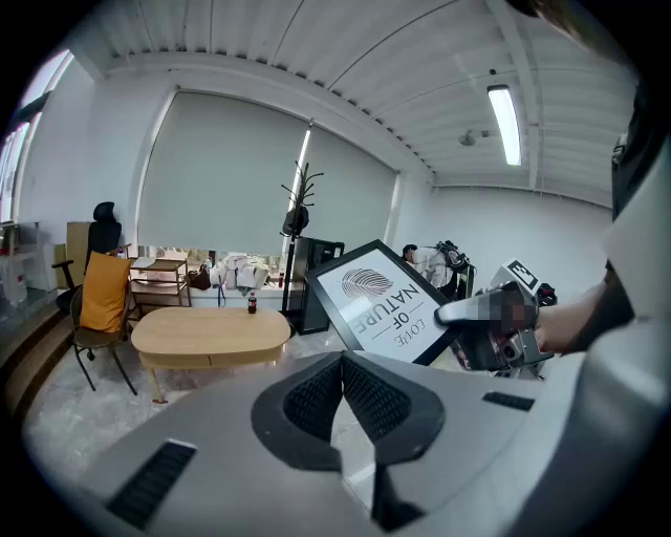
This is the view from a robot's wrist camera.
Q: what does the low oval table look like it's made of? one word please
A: wood
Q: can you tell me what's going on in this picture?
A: a fisheye view from a gripper shows a bright room with a wooden table, a chair with an orange cushion, big window blinds, and a framed love of nature print held up on the right, with someone bending over in the background.
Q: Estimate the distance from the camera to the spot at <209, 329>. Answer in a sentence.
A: The distance from the camera to the spot at <209, 329> is 76cm.
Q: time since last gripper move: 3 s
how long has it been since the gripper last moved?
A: 3 seconds
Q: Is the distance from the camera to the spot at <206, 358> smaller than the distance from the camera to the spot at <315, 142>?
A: yes
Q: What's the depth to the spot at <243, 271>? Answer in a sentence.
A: The distance between the lens and the spot at <243, 271> is 158cm.
